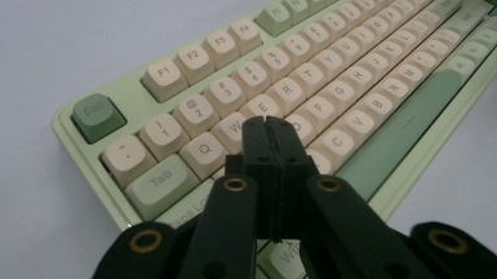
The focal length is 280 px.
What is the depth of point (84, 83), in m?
0.182
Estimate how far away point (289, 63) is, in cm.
15.9
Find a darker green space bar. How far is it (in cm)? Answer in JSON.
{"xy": [367, 169], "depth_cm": 13.1}
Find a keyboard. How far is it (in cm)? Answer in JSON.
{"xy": [364, 58], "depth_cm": 17.3}
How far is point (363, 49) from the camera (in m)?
0.179
